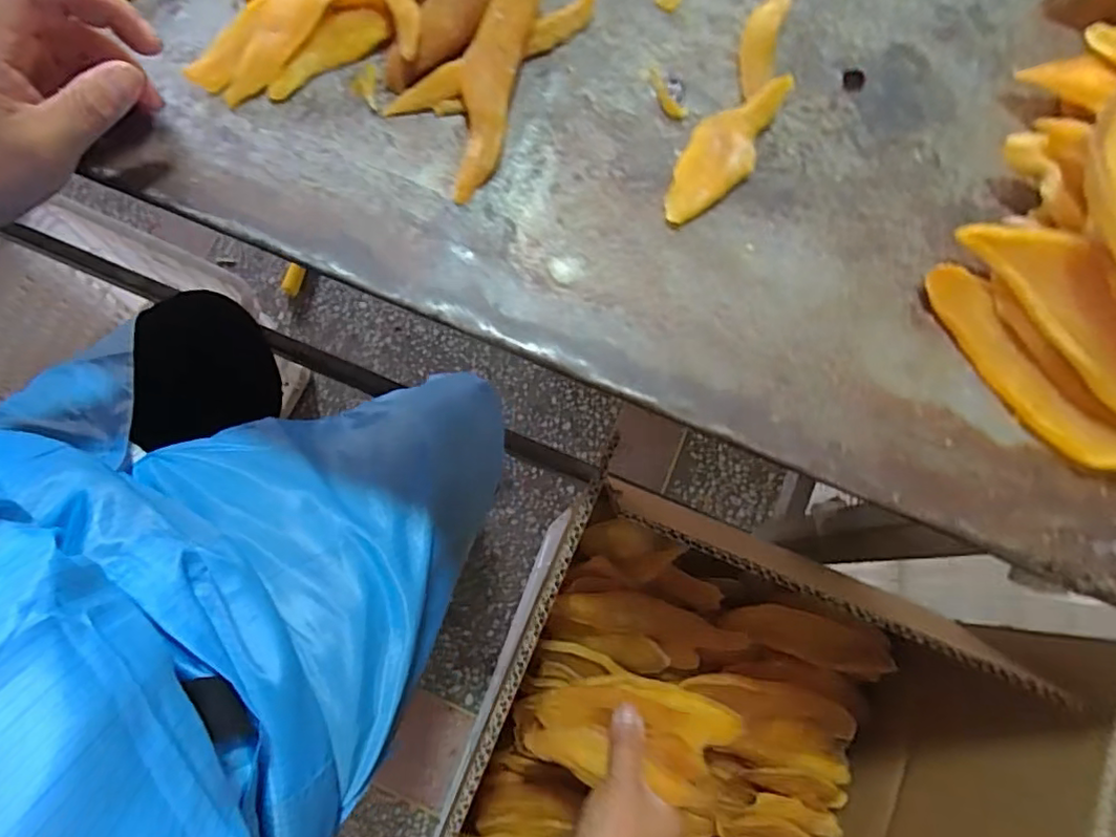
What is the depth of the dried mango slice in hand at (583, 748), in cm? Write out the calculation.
Endpoints: (535, 696), (731, 745)
True size ~ 14.5 cm
Size in the image = sqrt((731 - 535)**2 + (745 - 696)**2) = 202 px
Focal length ~ 630 px
Depth = focal length * true size / size in the image = 630 * 14.5 / 202 = 45.2 cm
